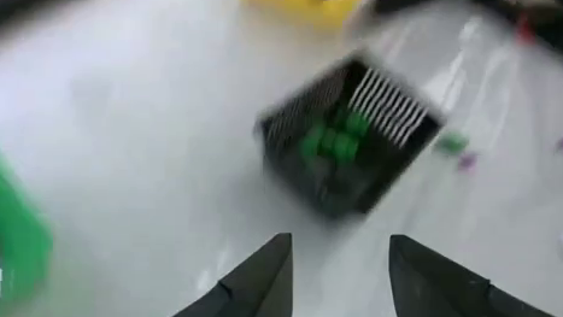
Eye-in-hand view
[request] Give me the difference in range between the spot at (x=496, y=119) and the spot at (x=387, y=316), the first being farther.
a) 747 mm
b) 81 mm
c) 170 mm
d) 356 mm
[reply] c)
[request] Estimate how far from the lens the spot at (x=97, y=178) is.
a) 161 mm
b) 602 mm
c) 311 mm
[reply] c)
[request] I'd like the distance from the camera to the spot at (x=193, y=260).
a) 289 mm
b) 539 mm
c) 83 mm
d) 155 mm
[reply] a)
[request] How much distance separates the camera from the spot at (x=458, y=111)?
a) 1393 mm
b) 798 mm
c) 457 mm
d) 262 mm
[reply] c)
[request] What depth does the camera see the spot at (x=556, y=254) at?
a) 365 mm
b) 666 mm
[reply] a)
